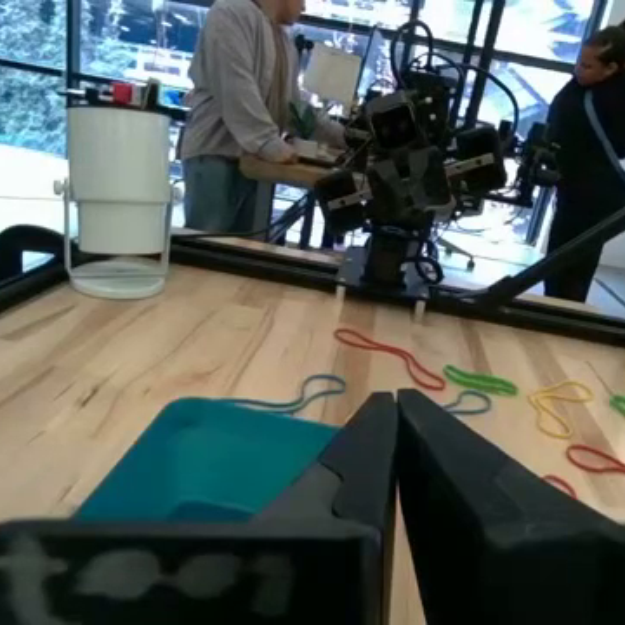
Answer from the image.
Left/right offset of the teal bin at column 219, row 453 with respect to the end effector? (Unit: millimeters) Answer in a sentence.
Compared with the fingertips, the teal bin at column 219, row 453 sits off to the side by 89 mm to the left.
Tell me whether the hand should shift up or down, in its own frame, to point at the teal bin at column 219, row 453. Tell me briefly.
It's down in the gripper's frame.
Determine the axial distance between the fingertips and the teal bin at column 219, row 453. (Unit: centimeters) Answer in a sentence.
The fingertips would draw even with the teal bin at column 219, row 453 after a forward move of 19.5 cm.
